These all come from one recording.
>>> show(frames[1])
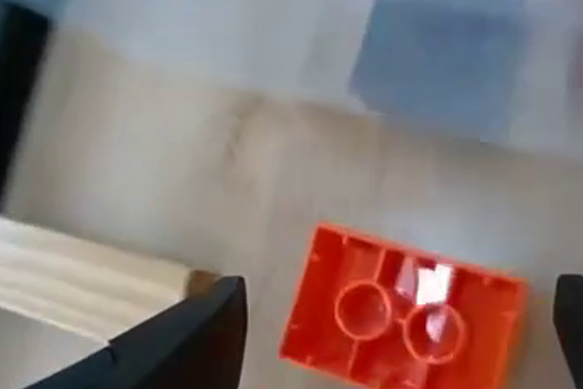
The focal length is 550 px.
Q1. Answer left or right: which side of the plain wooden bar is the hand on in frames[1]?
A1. Right

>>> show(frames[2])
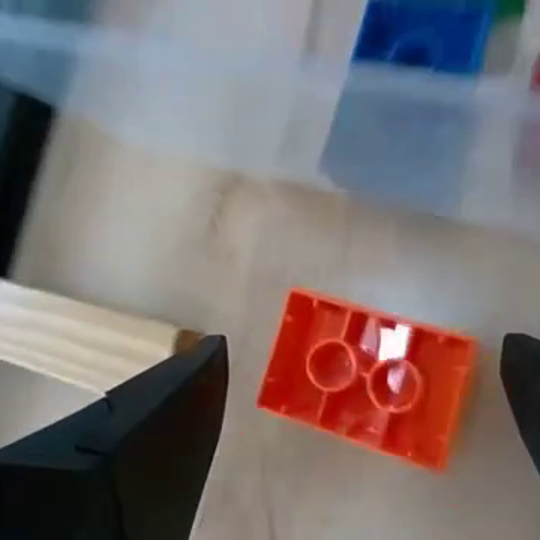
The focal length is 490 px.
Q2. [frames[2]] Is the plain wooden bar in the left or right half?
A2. Left

